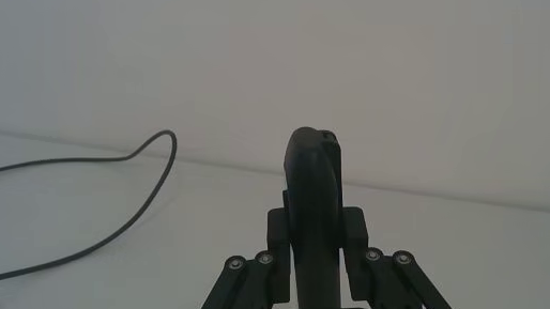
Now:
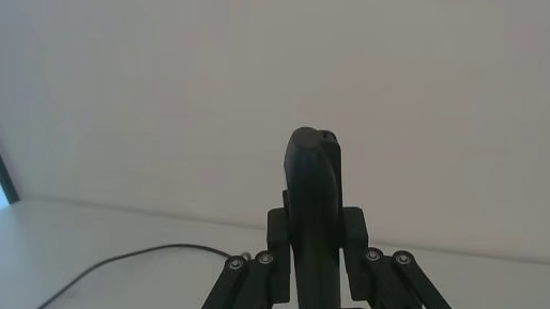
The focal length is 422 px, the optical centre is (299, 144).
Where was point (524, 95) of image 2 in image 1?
[464, 14]
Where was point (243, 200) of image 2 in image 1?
[138, 119]
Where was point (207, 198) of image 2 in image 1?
[93, 115]
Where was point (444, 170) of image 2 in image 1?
[369, 94]
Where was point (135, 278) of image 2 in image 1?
out of view
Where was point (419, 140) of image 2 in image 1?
[347, 58]
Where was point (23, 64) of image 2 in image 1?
out of view
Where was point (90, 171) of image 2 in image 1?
out of view
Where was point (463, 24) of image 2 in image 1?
out of view
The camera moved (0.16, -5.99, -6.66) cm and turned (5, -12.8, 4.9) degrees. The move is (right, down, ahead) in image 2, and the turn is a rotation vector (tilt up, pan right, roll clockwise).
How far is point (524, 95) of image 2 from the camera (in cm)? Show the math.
Match in image 1: (464, 14)
Lens distortion: small
With the camera's turn undone = (464, 14) rotated by (-5, 12.8, -4.9) degrees = (567, 22)
Shift in y = 22 - 95 = -73 px
Pixels from centre = 22 - 144 = -122 px
Depth = (focal length * move down - pixels from centre * move ahead) / shift = (422 * (-5.99) - (-122) * (-6.66)) / (-73) = (-2527.78 - 812.52) / (-73) = -3340.3 / (-73) = 45.8 cm
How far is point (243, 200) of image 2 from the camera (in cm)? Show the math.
Match in image 1: (138, 119)
Lens distortion: small
With the camera's turn undone = (138, 119) rotated by (-5, 12.8, -4.9) degrees = (239, 165)
Shift in y = 165 - 200 = -35 px
Pixels from centre = 165 - 144 = 21 px
Depth = (focal length * move down - pixels from centre * move ahead) / shift = (422 * (-5.99) - 21 * (-6.66)) / (-35) = (-2527.78 - (-139.86)) / (-35) = -2387.92 / (-35) = 68.2 cm
